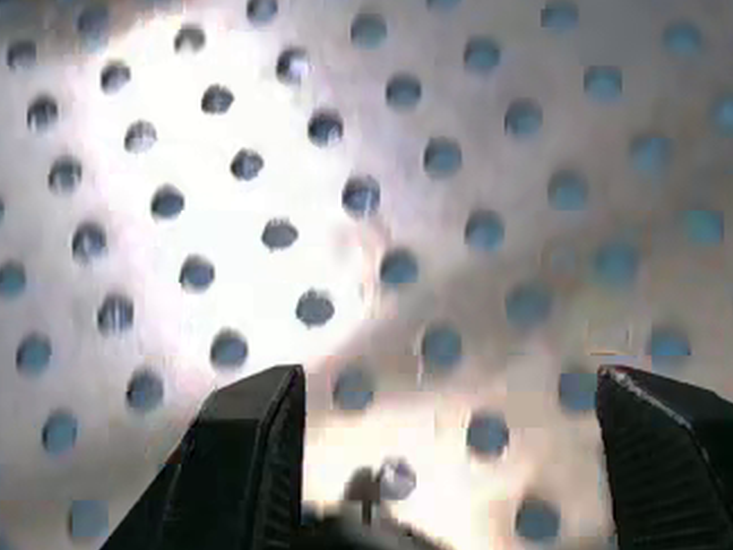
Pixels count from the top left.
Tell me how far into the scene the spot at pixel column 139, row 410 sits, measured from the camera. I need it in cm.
14.1 cm
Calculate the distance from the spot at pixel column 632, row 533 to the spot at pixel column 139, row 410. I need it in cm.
8.2 cm
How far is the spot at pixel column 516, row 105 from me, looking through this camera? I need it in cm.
15.7 cm
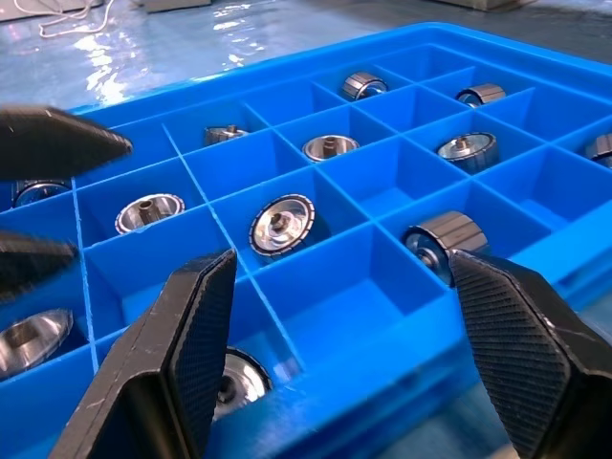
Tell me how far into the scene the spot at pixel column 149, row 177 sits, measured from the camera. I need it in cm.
19.6 cm
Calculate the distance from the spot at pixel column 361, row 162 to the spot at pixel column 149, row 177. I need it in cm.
11.3 cm
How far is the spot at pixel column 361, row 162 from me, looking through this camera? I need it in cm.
20.4 cm
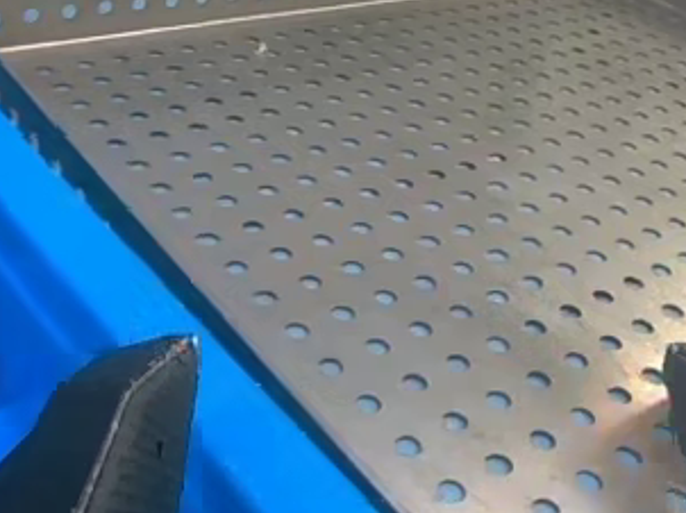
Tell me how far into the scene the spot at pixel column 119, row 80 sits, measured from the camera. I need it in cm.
31.8 cm
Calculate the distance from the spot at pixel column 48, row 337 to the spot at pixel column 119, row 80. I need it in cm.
18.6 cm
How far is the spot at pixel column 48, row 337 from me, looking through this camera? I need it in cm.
15.1 cm
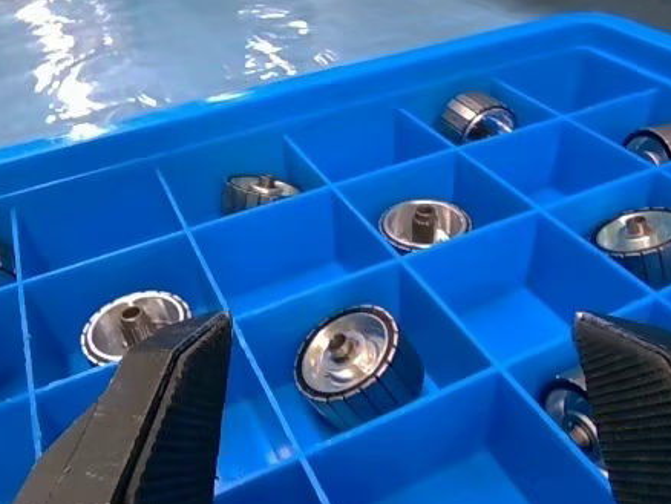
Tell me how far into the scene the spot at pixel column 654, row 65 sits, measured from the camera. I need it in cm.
27.6 cm
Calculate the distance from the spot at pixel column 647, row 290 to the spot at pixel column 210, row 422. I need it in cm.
14.0 cm
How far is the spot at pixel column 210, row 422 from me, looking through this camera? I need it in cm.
8.7 cm
